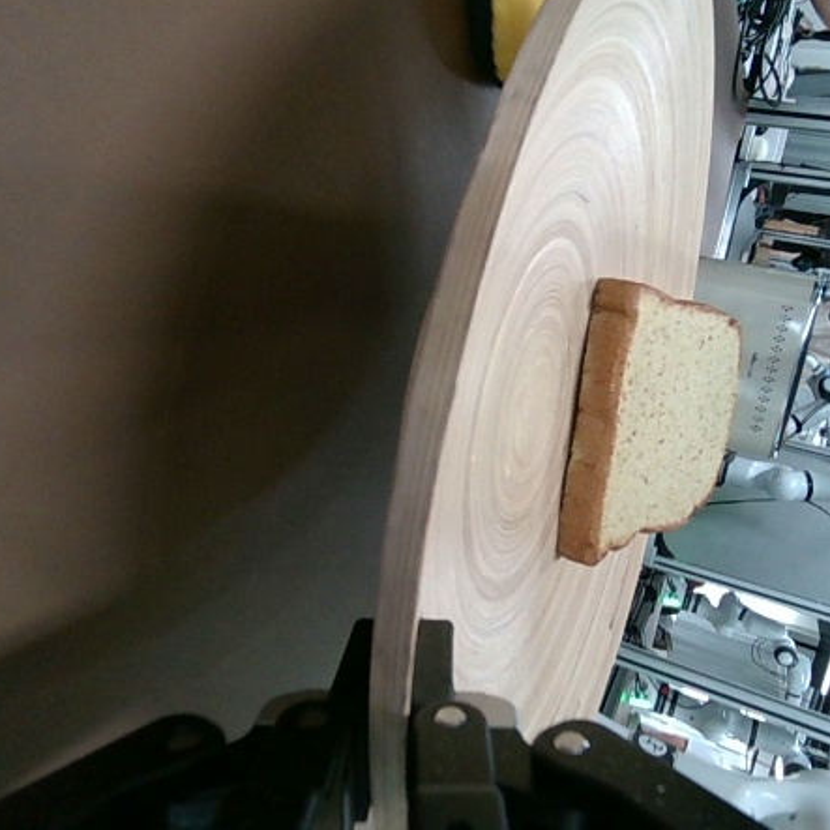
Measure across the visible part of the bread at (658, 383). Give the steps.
Physical span ≈ 10.8 cm
Edges: (633, 537), (672, 298)
Apparent span = sqrt((672 - 633)^2 + (537 - 298)^2) = 242 px
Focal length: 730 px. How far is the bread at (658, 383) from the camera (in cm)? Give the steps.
Distance from the camera = focal length * physical span / apparent span = 730 * 10.8 / 242 = 32.6 cm
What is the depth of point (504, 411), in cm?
22.0
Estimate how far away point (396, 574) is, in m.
0.12
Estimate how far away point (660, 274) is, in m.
0.33
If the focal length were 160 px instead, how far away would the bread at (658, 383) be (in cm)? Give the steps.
Distance from the camera = focal length * physical span / apparent span = 160 * 10.8 / 242 = 7.1 cm
